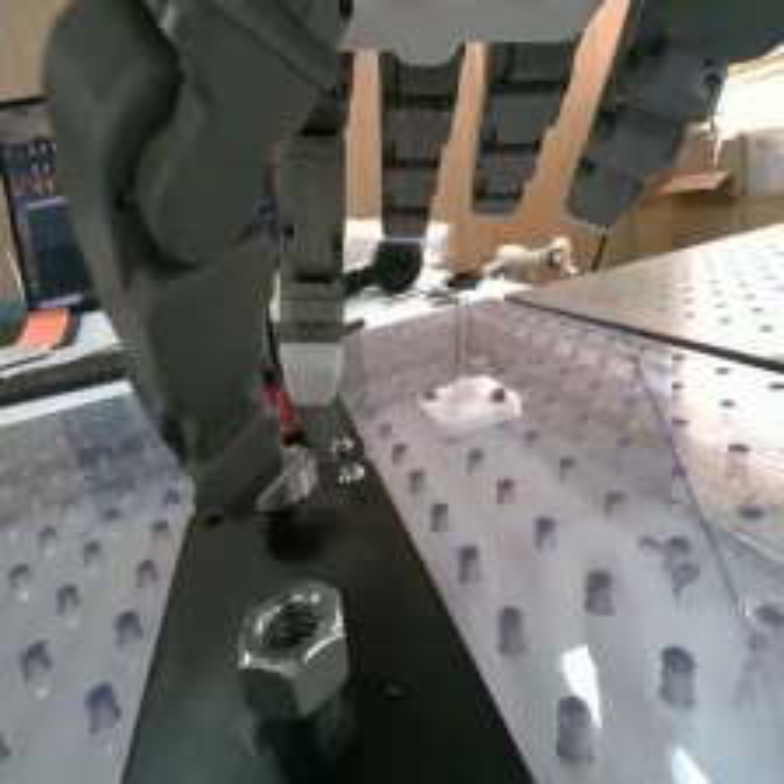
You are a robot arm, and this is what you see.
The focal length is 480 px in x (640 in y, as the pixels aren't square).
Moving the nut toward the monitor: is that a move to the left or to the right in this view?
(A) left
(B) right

A

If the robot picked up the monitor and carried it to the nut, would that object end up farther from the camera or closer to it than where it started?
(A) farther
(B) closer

B

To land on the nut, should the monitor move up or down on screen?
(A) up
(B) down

B

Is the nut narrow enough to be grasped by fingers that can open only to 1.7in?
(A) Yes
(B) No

A

